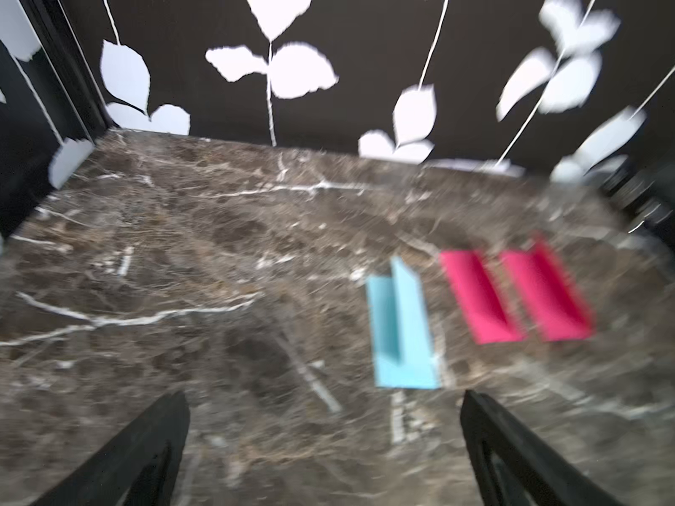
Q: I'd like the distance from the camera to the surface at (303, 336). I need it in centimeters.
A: 28 cm.
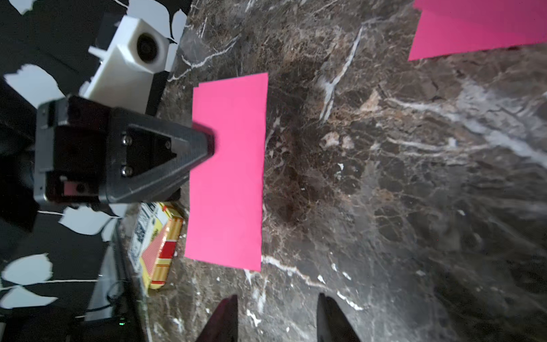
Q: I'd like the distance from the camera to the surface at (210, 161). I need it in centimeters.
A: 15 cm.
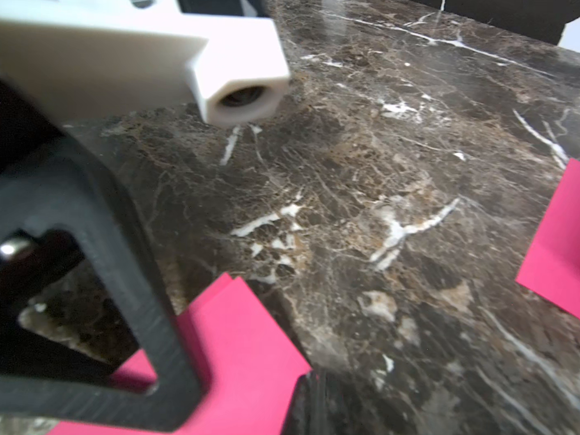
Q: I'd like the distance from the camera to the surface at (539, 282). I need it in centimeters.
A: 12 cm.
